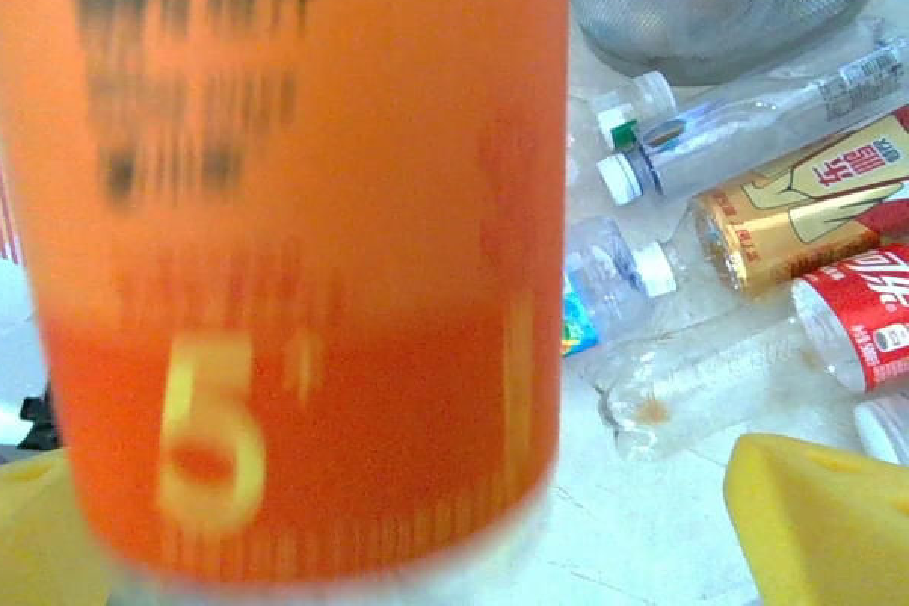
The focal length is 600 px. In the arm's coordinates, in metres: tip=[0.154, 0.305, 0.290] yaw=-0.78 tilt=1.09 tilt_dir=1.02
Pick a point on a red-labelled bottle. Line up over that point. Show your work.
Red-labelled bottle: pixel (864, 312)
Spot straight below the gripper: (428, 469)
Offset right in the picture ≈ 0.124 m
Offset up in the picture ≈ 0.098 m
Picture right, in the arm's axes = (cos(yaw), sin(yaw)) = (cos(-0.78), sin(-0.78)) = (0.711, -0.703)
Picture up, in the arm's axes = (-sin(yaw), cos(yaw)) = (0.703, 0.711)
Move = offset right × picture right + offset up × picture up = 0.124 × (0.711, -0.703) + 0.098 × (0.703, 0.711) = (0.157, -0.017) m
Goal = tip + move = (0.154, 0.305) + (0.157, -0.017) = (0.311, 0.288) m
Length of the move = √(0.157² + (-0.017)²) = 0.158 m
Lined up before the move (within 0.02 m)? 0.158 ≥ 0.02, so no
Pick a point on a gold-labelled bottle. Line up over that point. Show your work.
Gold-labelled bottle: pixel (796, 218)
Spot straight below the gripper: (428, 469)
Offset right in the picture ≈ 0.113 m
Offset up in the picture ≈ 0.153 m
Picture right, in the arm's axes = (cos(yaw), sin(yaw)) = (cos(-0.78), sin(-0.78)) = (0.711, -0.703)
Picture up, in the arm's axes = (-sin(yaw), cos(yaw)) = (0.703, 0.711)
Move = offset right × picture right + offset up × picture up = 0.113 × (0.711, -0.703) + 0.153 × (0.703, 0.711) = (0.188, 0.029) m
Goal = tip + move = (0.154, 0.305) + (0.188, 0.029) = (0.342, 0.334) m
Length of the move = √(0.188² + 0.029²) = 0.190 m
Lined up before the move (within 0.02 m)? 0.190 ≥ 0.02, so no
